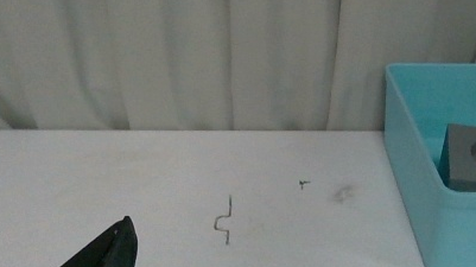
jaw tips to the blue box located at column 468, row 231 forward along the gripper's pointing direction ... 0.205 m
the blue box lateral position vs fingertips ... right by 0.144 m
